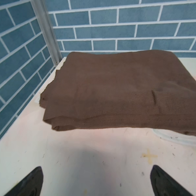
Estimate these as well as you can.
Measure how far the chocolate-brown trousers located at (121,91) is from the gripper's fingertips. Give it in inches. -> Roughly 6.6 inches.
